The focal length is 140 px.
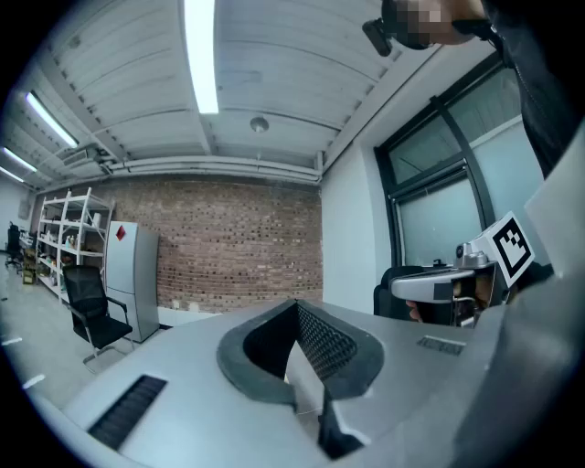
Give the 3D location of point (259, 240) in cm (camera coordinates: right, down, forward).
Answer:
(-53.3, 14.2, 204.9)

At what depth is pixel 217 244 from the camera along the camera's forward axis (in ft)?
6.111

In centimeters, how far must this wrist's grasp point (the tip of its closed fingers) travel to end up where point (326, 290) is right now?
220.1

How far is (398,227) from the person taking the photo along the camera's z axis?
1251 mm

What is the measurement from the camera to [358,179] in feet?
4.873

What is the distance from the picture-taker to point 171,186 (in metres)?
1.761

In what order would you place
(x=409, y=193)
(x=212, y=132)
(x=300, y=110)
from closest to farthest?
(x=409, y=193)
(x=300, y=110)
(x=212, y=132)

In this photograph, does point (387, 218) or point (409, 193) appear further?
point (387, 218)

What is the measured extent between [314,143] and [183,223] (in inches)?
92.35

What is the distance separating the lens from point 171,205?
1728 mm

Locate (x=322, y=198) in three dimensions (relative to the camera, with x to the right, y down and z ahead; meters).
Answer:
(0.508, -0.596, 2.443)

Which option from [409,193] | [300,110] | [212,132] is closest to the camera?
[409,193]

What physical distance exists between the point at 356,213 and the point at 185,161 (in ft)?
7.895

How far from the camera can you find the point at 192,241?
1758mm

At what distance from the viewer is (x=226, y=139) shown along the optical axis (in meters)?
1.714

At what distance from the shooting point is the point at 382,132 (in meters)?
1.236

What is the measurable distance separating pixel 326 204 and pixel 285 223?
2.503ft

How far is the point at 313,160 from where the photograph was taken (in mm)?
2264

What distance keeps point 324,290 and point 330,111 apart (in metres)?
2.537

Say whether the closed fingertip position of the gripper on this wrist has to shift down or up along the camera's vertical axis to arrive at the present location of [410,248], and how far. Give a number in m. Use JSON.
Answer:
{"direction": "down", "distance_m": 0.118}

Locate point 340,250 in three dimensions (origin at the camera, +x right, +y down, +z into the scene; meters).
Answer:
(0.624, 0.263, 1.799)

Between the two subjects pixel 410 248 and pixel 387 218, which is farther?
pixel 387 218

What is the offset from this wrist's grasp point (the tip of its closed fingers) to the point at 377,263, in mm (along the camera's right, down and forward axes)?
(798, 258, 1084)

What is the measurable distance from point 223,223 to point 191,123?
150.8 centimetres

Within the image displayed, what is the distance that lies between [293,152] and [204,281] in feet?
8.004

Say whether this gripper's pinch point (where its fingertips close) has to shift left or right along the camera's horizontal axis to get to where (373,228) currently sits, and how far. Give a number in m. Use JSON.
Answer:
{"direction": "right", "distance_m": 0.774}
